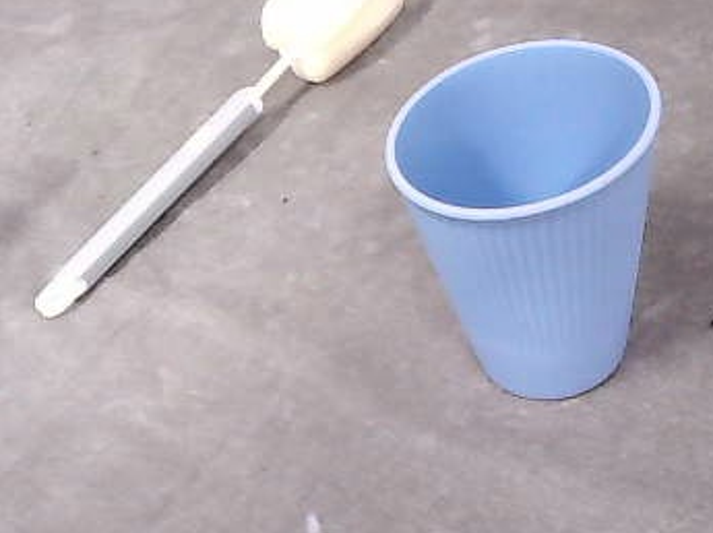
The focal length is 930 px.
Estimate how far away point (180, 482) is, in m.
0.376
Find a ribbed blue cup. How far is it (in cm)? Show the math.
Position in the image: (523, 151)
Opposite edges: (488, 374), (536, 41)
Span in pixels = sqrt((536 - 488)**2 + (374 - 41)**2) = 336 px
True span ~ 11.7 cm
Depth = focal length * true span / span in pixels = 930 * 11.7 / 336 = 32.4 cm
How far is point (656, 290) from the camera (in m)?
0.367
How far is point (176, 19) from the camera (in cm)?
61.5
